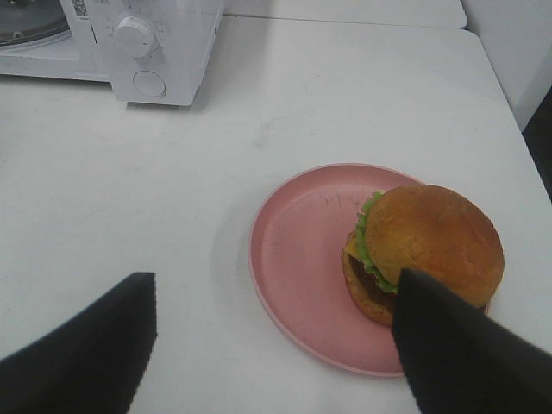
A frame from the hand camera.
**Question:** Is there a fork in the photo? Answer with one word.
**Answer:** No

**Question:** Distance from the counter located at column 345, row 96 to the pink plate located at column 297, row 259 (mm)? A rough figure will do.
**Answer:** 260 mm

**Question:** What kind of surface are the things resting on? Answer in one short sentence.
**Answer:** They are resting on a smooth white tabletop.

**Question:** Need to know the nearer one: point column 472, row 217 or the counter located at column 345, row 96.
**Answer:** point column 472, row 217

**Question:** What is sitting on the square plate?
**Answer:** The plate is round; a burger is on it.

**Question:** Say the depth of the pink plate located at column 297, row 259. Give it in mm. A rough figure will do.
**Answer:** 400 mm

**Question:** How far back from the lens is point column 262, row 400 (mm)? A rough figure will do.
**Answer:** 329 mm

